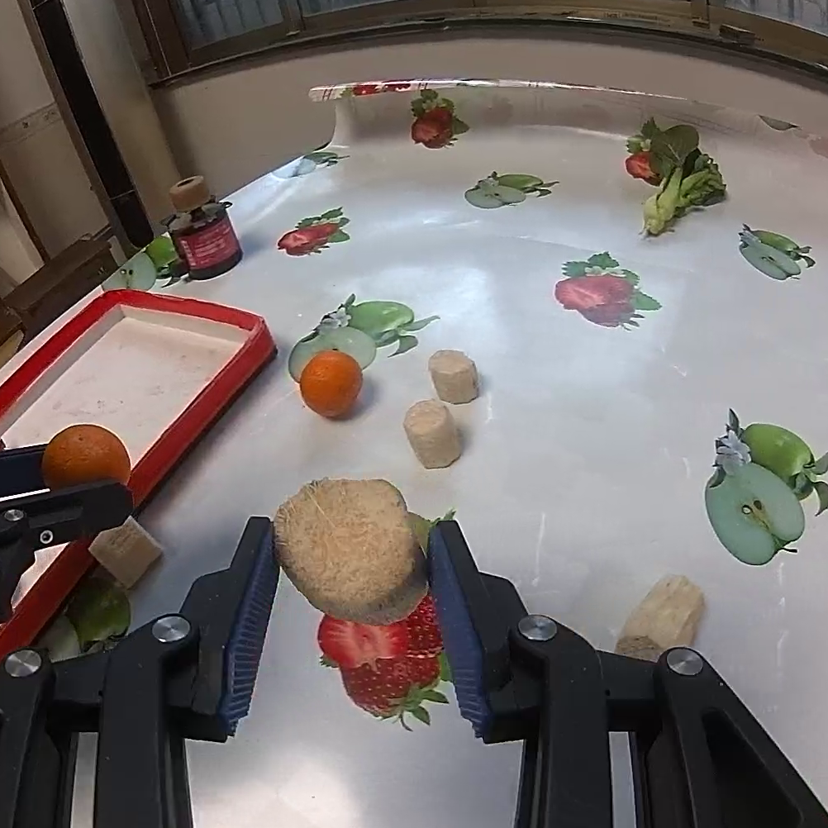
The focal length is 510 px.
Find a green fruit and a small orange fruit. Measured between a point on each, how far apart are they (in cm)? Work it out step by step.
Green fruit: pixel (756, 517), depth ≈ 18.1 cm
Small orange fruit: pixel (329, 379), depth ≈ 27.1 cm
Offset across the image ≈ 21.7 cm
Depth offset = 27.1 - 18.1 = 9.0 cm
Distance = √(offset across the image² + depth offset²) = √(21.7² + 9.0²) = 23.5 cm
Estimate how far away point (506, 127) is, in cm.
51.6
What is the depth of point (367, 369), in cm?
31.3
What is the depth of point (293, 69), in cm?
143.3
